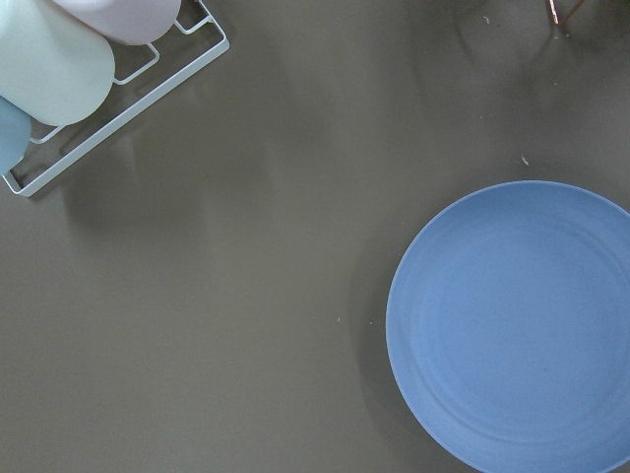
Q1. Distance of the surface at (338, 329) from the lens, in mm?
A1. 376 mm.

Q2. Along the viewing direction, how far away is the surface at (424, 187), in mm?
A2. 383 mm.

Q3. How far is the blue plate located at (523, 325) from where the picture was taken, in mm?
A3. 363 mm.

Q4. Let me know whether the surface at (601, 51) is farther from the camera than 900 mm. True or false?
A4. False.

Q5. Distance of the surface at (395, 320) from camera < 200 mm? True or false?
A5. False.

Q6. is the surface at (468, 366) closer than 650 mm to the camera
True or false?
A6. True.

Q7. So how far is the surface at (560, 67) from the blue plate located at (523, 325), in mm?
A7. 219 mm.

